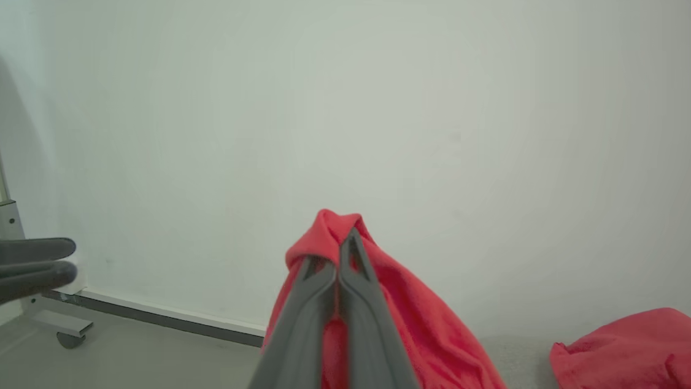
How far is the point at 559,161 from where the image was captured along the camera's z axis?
1.815 feet

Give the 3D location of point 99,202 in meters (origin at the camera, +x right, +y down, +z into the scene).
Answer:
(-0.644, 0.019, 0.761)

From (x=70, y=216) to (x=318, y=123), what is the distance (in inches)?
29.38

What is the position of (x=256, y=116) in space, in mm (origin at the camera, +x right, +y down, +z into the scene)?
(-187, -163, 638)

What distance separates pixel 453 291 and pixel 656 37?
1.876 feet

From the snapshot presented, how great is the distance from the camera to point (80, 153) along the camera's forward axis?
0.74m

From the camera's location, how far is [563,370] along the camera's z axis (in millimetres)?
300

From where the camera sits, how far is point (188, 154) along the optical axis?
68.6 centimetres

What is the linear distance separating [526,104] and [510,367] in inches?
17.17

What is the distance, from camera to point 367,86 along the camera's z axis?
58.6 centimetres

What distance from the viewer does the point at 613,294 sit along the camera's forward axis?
58.7cm

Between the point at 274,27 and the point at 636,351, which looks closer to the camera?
the point at 636,351

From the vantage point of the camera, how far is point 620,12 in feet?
1.59

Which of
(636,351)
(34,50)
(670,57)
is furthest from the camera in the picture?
(34,50)

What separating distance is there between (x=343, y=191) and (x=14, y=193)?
0.95 meters

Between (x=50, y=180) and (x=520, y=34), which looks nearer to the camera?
(x=520, y=34)

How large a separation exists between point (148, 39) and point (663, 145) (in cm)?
101.5

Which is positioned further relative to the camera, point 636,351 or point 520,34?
point 520,34

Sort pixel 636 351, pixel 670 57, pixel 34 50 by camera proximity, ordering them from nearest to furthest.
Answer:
pixel 636 351 → pixel 670 57 → pixel 34 50

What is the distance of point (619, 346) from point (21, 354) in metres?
1.17

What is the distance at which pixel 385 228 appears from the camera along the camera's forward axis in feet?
2.11

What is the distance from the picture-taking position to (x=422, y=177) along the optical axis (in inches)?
23.83

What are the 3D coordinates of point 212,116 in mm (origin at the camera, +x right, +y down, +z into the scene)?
(-289, -167, 655)
